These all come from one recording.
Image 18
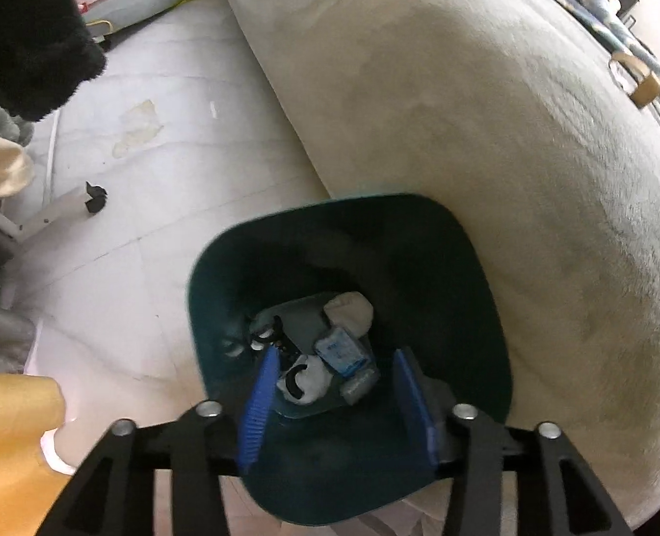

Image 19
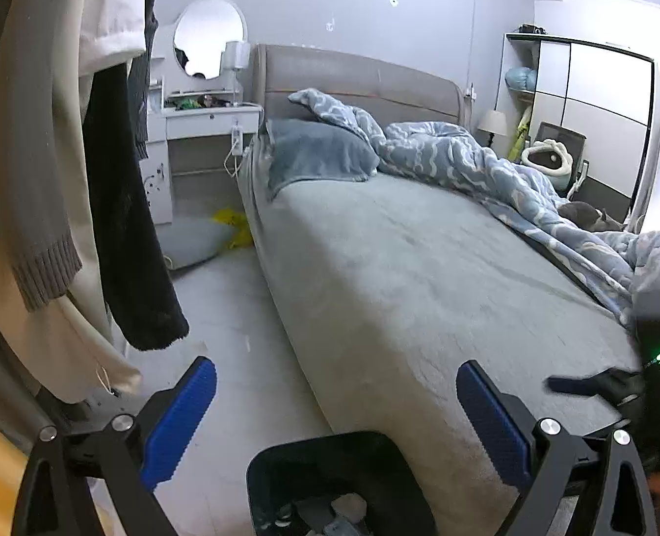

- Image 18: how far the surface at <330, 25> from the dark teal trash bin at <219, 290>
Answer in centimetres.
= 31.4
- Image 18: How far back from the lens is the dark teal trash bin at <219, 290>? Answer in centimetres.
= 24.4
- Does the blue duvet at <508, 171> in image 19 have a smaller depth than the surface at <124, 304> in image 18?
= Nope
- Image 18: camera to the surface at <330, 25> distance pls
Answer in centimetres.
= 26.6
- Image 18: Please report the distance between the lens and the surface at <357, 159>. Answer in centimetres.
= 31.9
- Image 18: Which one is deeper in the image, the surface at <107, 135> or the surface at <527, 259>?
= surface at <107, 135>
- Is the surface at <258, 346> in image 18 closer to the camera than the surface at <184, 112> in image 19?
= Yep
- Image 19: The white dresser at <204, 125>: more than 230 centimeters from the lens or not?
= Nope
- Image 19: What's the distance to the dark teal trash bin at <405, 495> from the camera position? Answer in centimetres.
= 33.8
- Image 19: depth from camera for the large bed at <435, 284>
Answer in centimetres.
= 46.8
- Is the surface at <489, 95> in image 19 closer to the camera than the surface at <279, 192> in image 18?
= Nope
